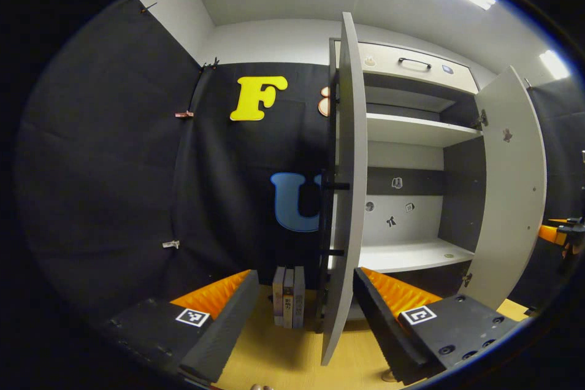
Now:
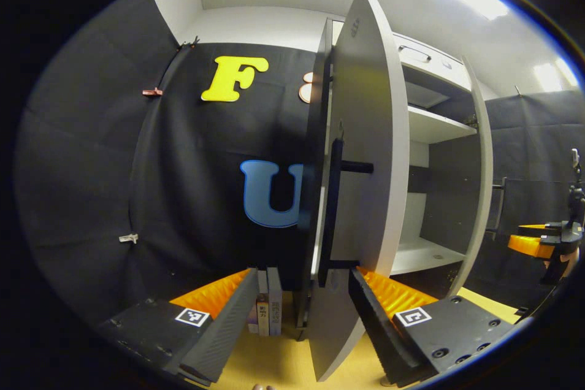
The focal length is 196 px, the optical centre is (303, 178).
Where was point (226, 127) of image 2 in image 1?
[255, 144]
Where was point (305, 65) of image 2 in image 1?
[321, 80]
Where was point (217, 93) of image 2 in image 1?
[244, 113]
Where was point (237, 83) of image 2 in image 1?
[261, 102]
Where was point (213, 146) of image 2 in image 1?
[245, 162]
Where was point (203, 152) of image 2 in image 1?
[237, 167]
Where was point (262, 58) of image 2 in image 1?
[281, 76]
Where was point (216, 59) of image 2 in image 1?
[239, 80]
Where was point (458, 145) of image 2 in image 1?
[466, 148]
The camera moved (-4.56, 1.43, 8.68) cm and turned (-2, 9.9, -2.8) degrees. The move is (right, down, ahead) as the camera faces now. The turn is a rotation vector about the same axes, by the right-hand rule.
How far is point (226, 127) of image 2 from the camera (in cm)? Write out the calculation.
In image 1: (255, 144)
Lens distortion: too large to triangulate
Estimated depth ≈ 76.7 cm
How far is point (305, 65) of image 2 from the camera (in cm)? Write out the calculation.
In image 1: (321, 80)
Lens distortion: too large to triangulate
Estimated depth ≈ 86.8 cm
